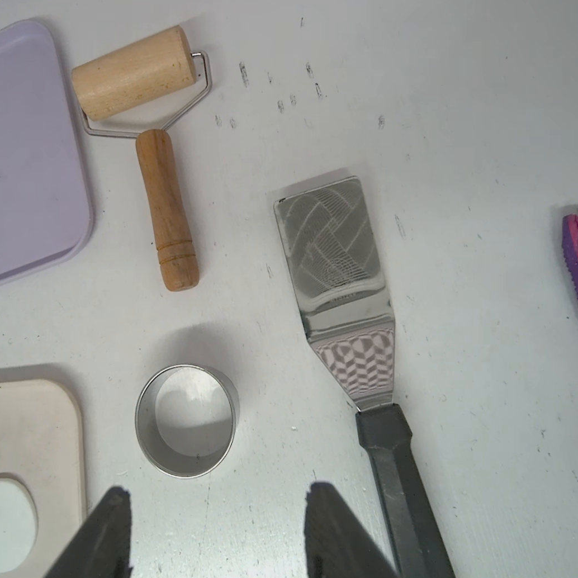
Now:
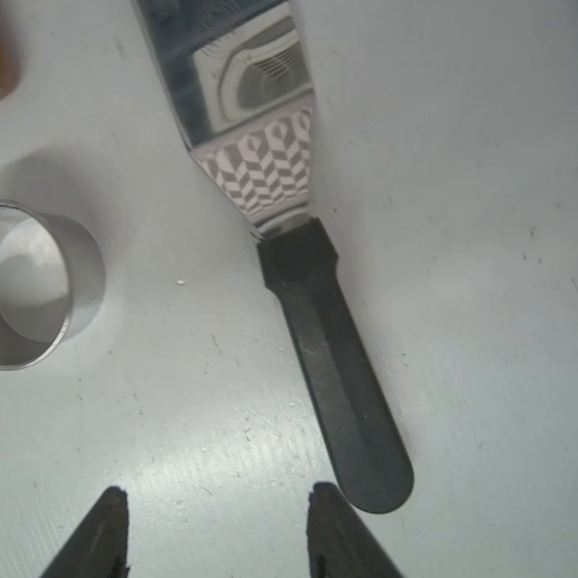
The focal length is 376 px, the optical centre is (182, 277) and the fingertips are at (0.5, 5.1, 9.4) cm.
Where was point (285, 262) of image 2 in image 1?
[376, 432]
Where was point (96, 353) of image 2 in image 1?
[224, 469]
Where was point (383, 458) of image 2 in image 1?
out of view
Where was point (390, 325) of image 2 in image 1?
[444, 484]
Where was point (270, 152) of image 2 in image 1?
[366, 354]
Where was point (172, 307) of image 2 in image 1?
[285, 445]
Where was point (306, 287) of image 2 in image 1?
[390, 451]
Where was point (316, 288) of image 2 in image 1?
[397, 453]
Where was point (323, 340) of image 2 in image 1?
[401, 490]
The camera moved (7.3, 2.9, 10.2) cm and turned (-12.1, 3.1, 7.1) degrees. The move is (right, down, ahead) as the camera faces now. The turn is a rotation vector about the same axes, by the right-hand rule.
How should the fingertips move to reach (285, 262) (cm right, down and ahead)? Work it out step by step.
In image 1: (376, 432)
Lens distortion: small
Corrected for the turn = (376, 432) rotated by (12.1, -3.1, -7.1) degrees = (353, 321)
Parallax in x = 353 - 285 = 68 px
Pixels from centre = 353 - 182 = 171 px
Depth = (focal length * move right - pixels from centre * move ahead) / parallax = (376 * 7.3 - 171 * 10.2) / 68 = (2744.8 - 1744.2) / 68 = 1000.6 / 68 = 14.7 cm
Right of the camera = (x - centre x) * depth / focal length = (285 - 182) * 14.7 / 376 = 4.0 cm
Down from the camera = (y - centre y) * depth / focal length = (262 - 277) * 14.7 / 376 = -0.6 cm
Offset = (right, down, depth) - fingertips = (4.0, -0.6, 14.7) - (0.5, 5.1, 9.4) = (3.5, -5.7, 5.3) cm
If I closed now, would that point be between the fingertips? no
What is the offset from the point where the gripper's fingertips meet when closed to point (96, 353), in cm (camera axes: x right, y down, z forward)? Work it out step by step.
In image 1: (224, 469)
Lens distortion: small
Corrected for the turn = (224, 469) rotated by (12.1, -3.1, -7.1) degrees = (218, 372)
Parallax in x = 218 - 96 = 122 px
Pixels from centre = 218 - 182 = 36 px
Depth = (focal length * move right - pixels from centre * move ahead) / parallax = (376 * 7.3 - 36 * 10.2) / 122 = (2744.8 - 367.2) / 122 = 2377.6 / 122 = 19.5 cm
Right of the camera: about -4.5 cm
Down from the camera: about 3.6 cm
Offset = (right, down, depth) - fingertips = (-4.5, 3.6, 19.5) - (0.5, 5.1, 9.4) = (-5.0, -1.5, 10.1) cm
If I closed now, would that point be between the fingertips? no
